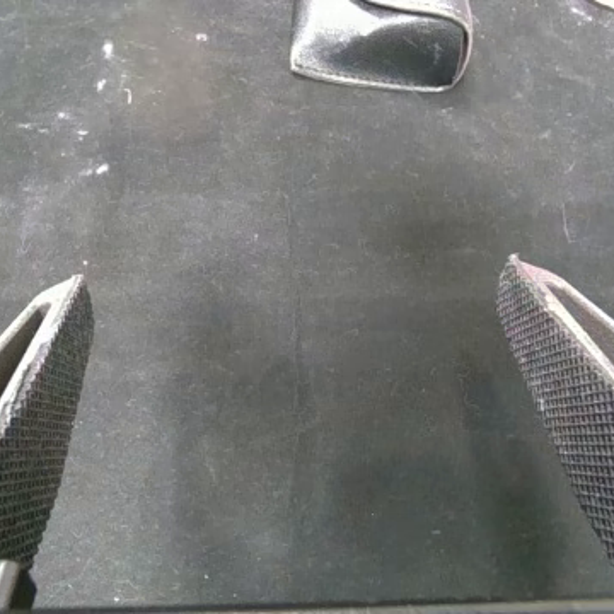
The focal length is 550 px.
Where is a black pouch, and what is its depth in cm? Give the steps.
Pixel: (382, 41)
Edge pixels: (290, 46), (471, 46)
Span in pixels = 471 − 290 = 181 px
Real span ≈ 7.9 cm
Distance = focal length × real span / span in pixels = 550 × 7.9 / 181 = 24.0 cm
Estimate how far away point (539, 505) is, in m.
0.179
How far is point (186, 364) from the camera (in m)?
0.196
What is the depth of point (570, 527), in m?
0.176
